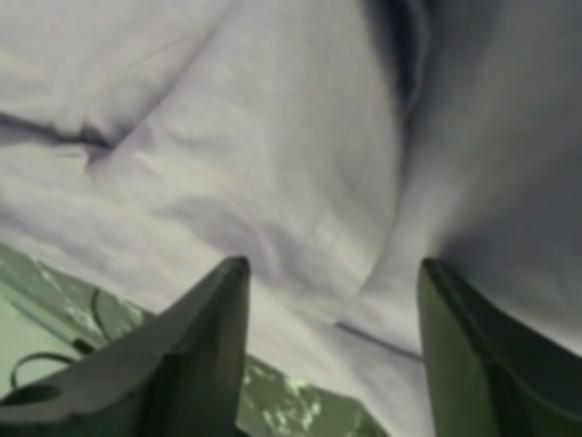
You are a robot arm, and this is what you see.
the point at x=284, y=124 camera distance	14.2 cm
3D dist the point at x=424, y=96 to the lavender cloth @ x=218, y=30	4.8 cm
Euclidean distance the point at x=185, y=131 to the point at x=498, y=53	8.7 cm
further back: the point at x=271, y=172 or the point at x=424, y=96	The point at x=271, y=172
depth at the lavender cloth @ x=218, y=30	13.9 cm
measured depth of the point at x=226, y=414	12.2 cm
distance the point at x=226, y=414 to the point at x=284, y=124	6.1 cm
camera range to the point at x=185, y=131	16.5 cm
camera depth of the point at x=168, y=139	17.3 cm
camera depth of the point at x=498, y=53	10.3 cm
